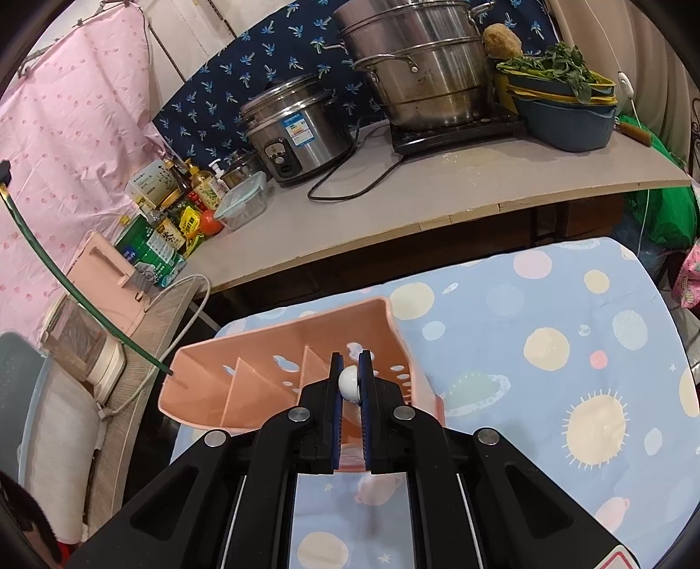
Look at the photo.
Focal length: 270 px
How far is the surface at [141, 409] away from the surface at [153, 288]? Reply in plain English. I'd say 40.1 cm.
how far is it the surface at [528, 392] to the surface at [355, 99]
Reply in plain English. Roughly 89.8 cm.
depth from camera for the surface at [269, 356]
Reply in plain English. It's about 18.1 cm away.
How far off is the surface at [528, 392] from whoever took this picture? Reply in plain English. It's roughly 18.3 cm from the lens.
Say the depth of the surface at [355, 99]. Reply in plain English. It's roughly 71.2 cm from the lens.
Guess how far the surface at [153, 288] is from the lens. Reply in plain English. Looks like 60.1 cm.
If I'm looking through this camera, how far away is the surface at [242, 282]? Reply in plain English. Close to 47.3 cm.
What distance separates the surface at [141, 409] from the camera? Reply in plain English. Its depth is about 31.8 cm.
